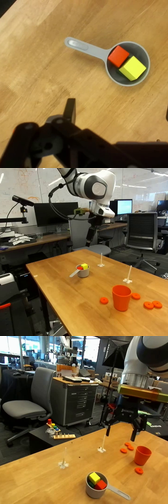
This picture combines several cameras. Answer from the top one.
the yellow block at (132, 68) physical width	3.8 cm.
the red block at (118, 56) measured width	3.0 cm.
